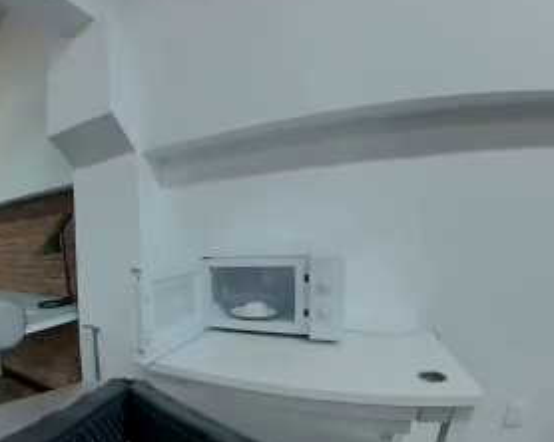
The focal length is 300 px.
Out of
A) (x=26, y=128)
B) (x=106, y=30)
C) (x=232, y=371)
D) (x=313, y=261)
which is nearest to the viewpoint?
(x=232, y=371)

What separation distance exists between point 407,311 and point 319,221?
457mm

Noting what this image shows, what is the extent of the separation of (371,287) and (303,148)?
0.576 meters

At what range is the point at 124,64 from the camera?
1.125 meters

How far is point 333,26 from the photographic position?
1.071 metres

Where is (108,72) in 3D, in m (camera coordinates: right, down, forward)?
(-0.636, -0.633, 1.028)

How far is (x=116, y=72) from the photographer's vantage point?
3.502 ft

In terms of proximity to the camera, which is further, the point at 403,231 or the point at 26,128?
the point at 26,128

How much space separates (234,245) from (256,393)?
69.9 cm

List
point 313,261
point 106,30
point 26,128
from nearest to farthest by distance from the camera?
1. point 313,261
2. point 106,30
3. point 26,128

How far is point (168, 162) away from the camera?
1338mm

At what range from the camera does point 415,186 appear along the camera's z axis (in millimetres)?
1163

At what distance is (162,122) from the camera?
1.172 metres

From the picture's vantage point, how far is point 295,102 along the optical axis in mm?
1087

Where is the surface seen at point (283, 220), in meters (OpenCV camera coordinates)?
(0.028, -0.004, 1.238)

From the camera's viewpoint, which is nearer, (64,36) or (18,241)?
(64,36)

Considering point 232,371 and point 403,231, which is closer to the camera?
point 232,371

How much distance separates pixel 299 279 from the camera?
0.941m

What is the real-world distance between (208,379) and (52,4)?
1.556m

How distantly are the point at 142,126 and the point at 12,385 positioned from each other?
231.8cm

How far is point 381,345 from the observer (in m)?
0.908

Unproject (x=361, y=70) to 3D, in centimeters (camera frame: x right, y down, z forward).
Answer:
(31.7, -50.3, 105.4)

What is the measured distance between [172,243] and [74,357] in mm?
1095
